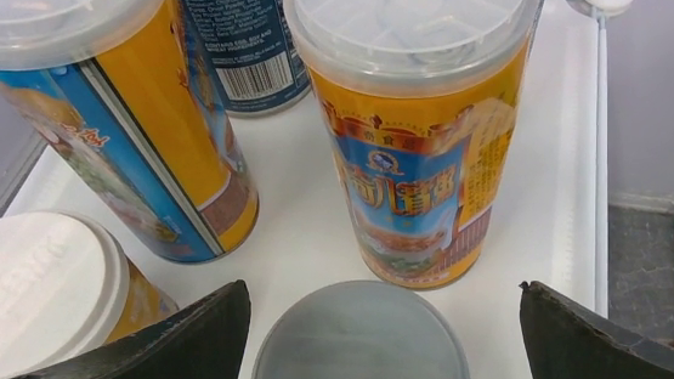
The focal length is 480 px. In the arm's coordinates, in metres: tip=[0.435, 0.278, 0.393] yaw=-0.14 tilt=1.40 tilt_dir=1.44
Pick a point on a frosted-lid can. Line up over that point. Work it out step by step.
Frosted-lid can: at (71, 4)
Spot straight below the gripper: (387, 363)
Error right in the image ≈ -0.085 m
Error up in the image ≈ 0.064 m
Image right, in the arm's axes = (cos(yaw), sin(yaw)) = (cos(-0.14), sin(-0.14)) = (0.990, -0.140)
Image up, in the arm's axes = (-sin(yaw), cos(yaw)) = (0.140, 0.990)
Move = error right × image right + error up × image up = -0.085 × (0.990, -0.140) + 0.064 × (0.140, 0.990) = (-0.075, 0.075) m
Target = tip + move = (0.435, 0.278) + (-0.075, 0.075) = (0.360, 0.353) m
Distance to move = √((-0.075)² + 0.075²) = 0.106 m
Lined up already (within 0.02 m)? 0.106 ≥ 0.02, so no
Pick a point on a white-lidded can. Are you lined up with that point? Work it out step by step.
White-lidded can: at (74, 295)
Spot straight below the gripper: (387, 363)
Error right in the image ≈ -0.105 m
Error up in the image ≈ 0.004 m
Image right, in the arm's axes = (cos(yaw), sin(yaw)) = (cos(-0.14), sin(-0.14)) = (0.990, -0.140)
Image up, in the arm's axes = (-sin(yaw), cos(yaw)) = (0.140, 0.990)
Move = error right × image right + error up × image up = -0.105 × (0.990, -0.140) + 0.004 × (0.140, 0.990) = (-0.103, 0.019) m
Target = tip + move = (0.435, 0.278) + (-0.103, 0.019) = (0.332, 0.297) m
Distance to move = √((-0.103)² + 0.019²) = 0.105 m
Lined up (within 0.02 m)? 0.105 ≥ 0.02, so no
